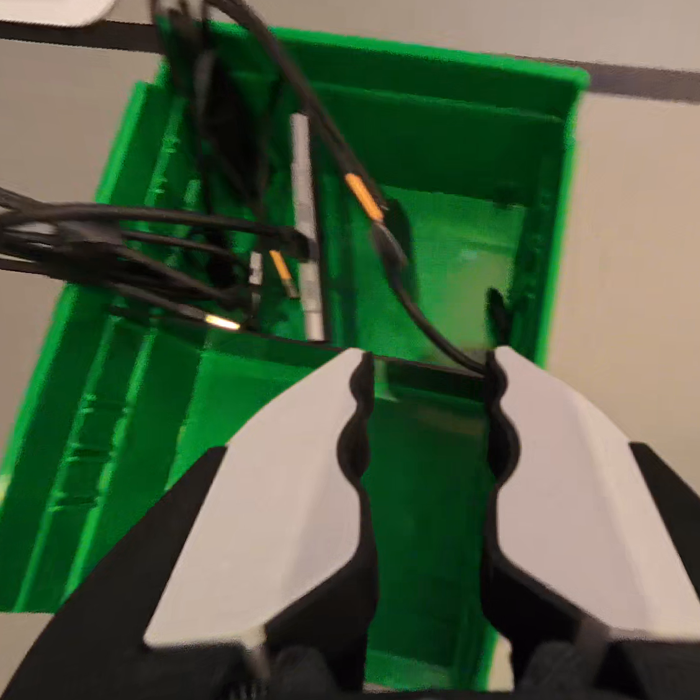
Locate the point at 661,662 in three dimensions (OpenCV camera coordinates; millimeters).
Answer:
(37, 37, 52)

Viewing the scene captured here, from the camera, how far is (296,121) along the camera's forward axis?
0.24m

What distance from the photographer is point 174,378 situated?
0.31 meters

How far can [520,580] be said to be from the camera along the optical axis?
64 mm

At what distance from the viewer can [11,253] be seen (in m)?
0.22

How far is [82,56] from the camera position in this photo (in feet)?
1.38

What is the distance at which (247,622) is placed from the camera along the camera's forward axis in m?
0.07

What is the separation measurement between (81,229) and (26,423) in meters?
0.09

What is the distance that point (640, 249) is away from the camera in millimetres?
295

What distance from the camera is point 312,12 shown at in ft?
1.28

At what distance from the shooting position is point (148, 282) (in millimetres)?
250

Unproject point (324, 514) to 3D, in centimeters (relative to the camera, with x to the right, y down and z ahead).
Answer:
(-0.3, 2.7, 8.0)

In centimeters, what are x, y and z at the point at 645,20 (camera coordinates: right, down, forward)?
(20.7, -22.7, 33.1)
